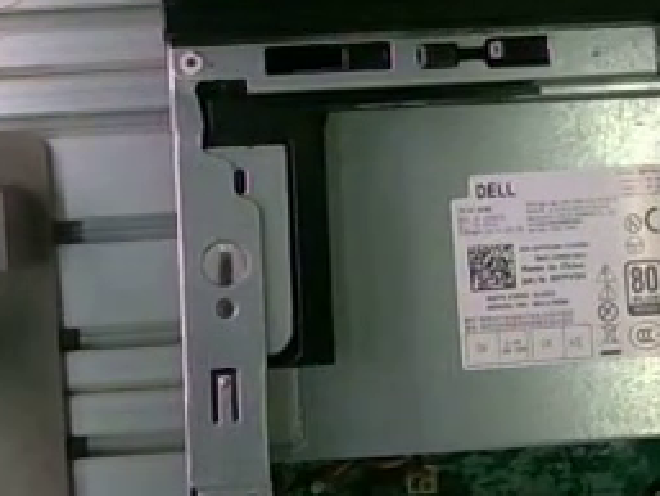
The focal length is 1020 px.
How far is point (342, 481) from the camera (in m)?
0.357
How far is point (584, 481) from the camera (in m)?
0.362
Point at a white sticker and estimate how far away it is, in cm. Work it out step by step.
Position in the image: (643, 260)
Edge pixels: (621, 169), (634, 356)
Size in pixels = sqrt((634 - 621)^2 + (356 - 169)^2) = 187 px
Physical size: about 4.1 cm
Depth = focal length * physical size / size in pixels = 1020 * 4.1 / 187 = 22.4 cm
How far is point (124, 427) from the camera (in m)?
0.375
